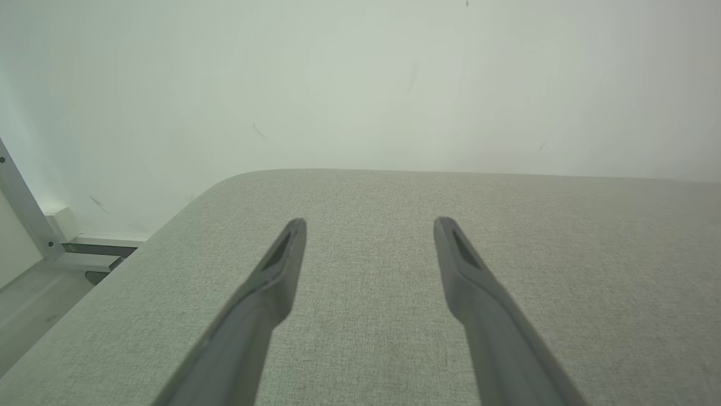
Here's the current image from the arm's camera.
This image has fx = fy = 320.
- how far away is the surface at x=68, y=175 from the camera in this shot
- Approximately 78.8 centimetres
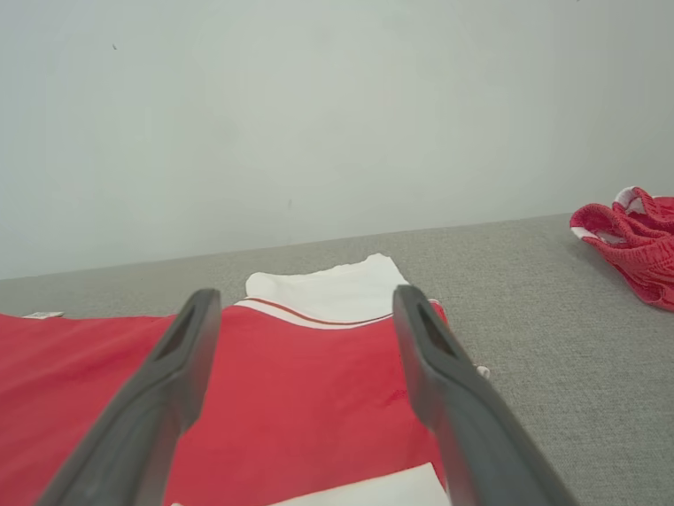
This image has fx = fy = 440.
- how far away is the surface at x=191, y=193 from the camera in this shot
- Approximately 65.5 centimetres
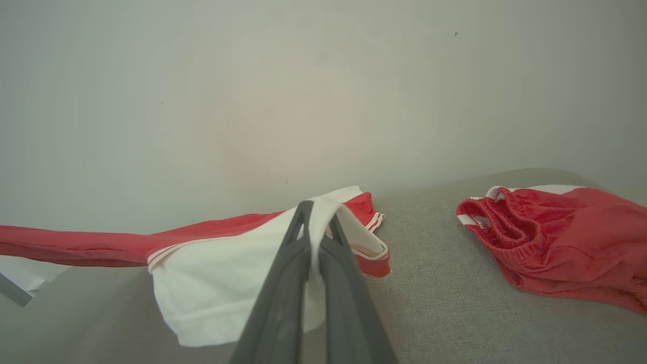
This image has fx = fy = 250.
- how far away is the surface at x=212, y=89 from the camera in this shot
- Approximately 49.0 centimetres
